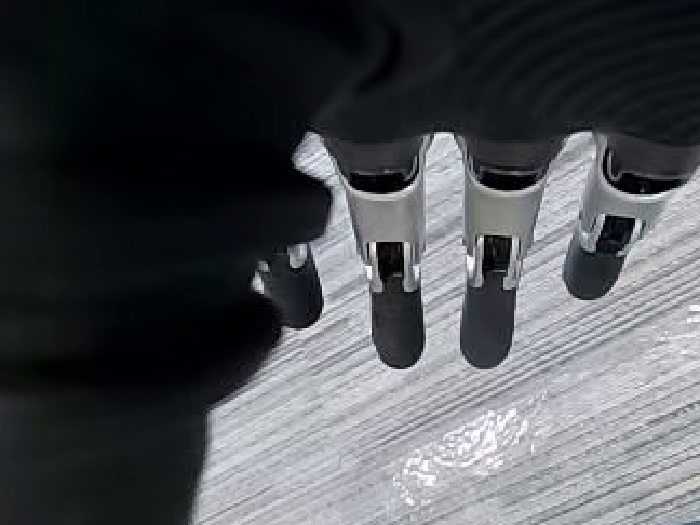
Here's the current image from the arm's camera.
> depth of pixel (606,370)
528 mm
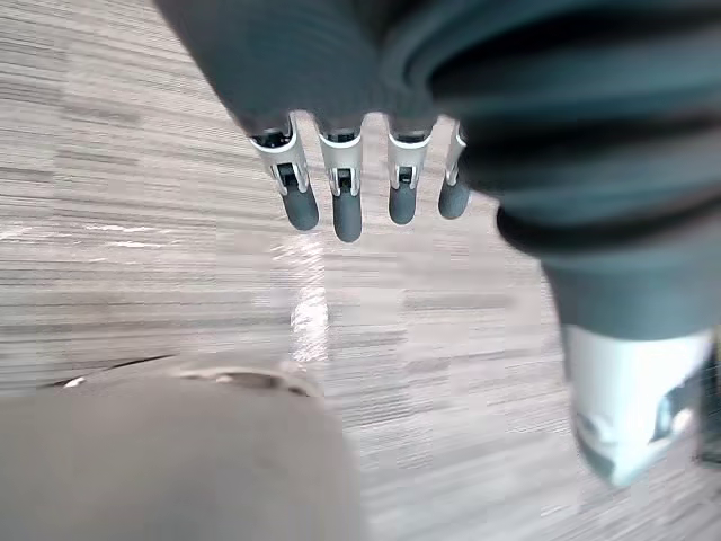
> depth of pixel (64,68)
436 mm
